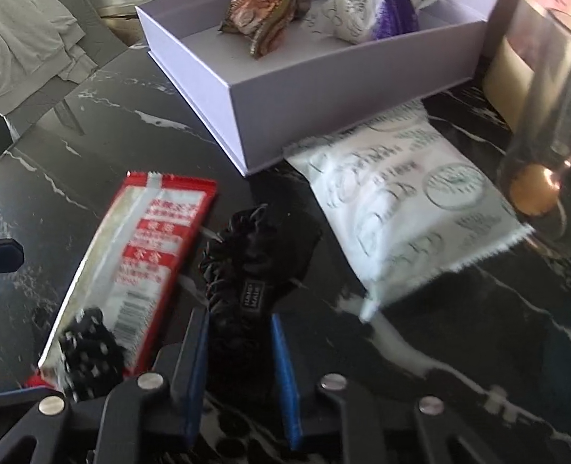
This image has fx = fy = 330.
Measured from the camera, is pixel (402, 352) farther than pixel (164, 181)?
No
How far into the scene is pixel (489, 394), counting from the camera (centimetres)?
About 11.2 cm
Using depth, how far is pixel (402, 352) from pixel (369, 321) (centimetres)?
About 2.0 cm
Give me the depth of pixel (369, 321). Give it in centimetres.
About 13.5 cm
